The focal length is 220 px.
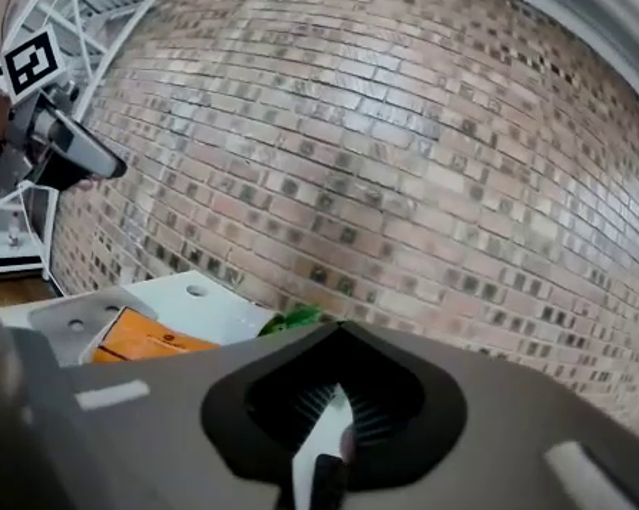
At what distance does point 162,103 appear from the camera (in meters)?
0.597

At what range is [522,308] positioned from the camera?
48.6 cm

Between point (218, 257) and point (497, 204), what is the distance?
0.808 metres

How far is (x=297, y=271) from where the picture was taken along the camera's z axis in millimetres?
585

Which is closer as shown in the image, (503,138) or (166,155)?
(503,138)

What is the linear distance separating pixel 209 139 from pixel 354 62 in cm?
49.3

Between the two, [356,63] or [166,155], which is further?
[166,155]

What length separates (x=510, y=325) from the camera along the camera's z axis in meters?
0.500

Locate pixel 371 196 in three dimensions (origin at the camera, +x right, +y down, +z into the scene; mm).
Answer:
(131, -145, 520)

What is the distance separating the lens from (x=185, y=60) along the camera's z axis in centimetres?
55.7

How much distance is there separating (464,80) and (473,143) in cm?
20.7

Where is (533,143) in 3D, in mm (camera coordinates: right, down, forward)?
(630, -308, 402)

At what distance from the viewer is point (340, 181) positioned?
52.7cm

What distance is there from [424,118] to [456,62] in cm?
24.1

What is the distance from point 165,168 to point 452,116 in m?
0.908

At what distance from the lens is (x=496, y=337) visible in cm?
51.3

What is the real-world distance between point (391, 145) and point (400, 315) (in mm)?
455

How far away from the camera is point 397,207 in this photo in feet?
1.681

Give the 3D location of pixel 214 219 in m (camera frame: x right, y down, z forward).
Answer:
(-0.311, -0.096, 0.610)

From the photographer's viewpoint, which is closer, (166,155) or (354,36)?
(354,36)

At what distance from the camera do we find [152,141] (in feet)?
2.044
